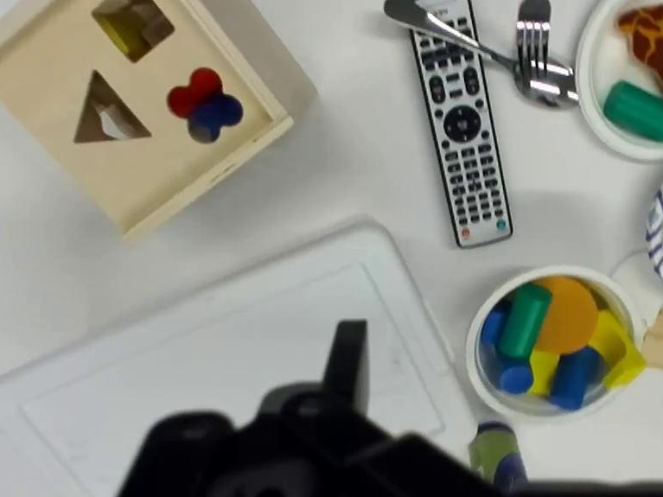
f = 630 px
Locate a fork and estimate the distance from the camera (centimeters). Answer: x=534, y=24, 49.1 centimetres
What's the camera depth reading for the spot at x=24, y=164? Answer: 57.1 centimetres.
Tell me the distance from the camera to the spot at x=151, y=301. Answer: 60.5 centimetres.
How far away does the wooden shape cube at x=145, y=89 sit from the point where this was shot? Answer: 40.6 centimetres.
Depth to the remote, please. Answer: 51.6 centimetres.
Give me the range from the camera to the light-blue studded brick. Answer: I can't find the light-blue studded brick in this picture.
